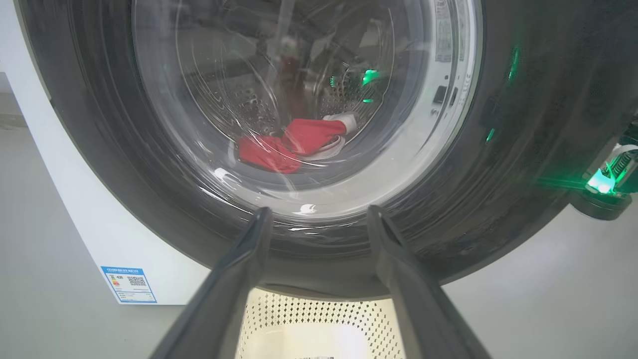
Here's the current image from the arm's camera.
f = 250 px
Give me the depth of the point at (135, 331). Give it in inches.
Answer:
16.6 in
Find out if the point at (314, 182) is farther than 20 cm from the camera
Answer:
yes
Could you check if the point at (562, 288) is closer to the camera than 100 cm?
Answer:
yes
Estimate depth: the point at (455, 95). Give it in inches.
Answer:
12.0 in
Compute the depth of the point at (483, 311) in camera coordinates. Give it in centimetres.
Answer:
54.5 cm
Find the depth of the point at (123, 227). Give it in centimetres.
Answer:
34.0 cm
